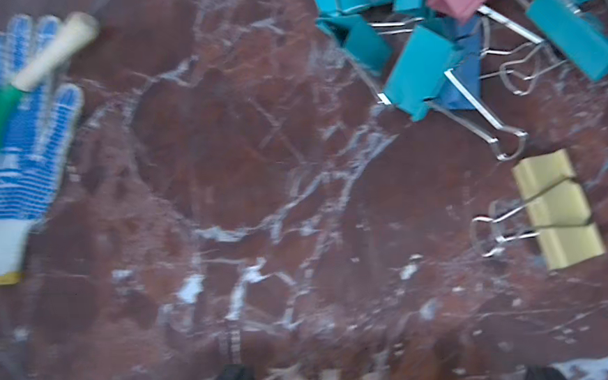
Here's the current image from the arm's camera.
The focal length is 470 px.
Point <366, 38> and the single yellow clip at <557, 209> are 5.3 inches apart.
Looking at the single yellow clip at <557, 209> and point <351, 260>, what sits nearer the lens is the single yellow clip at <557, 209>.
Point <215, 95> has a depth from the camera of 13.9 inches.
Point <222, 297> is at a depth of 13.2 inches.
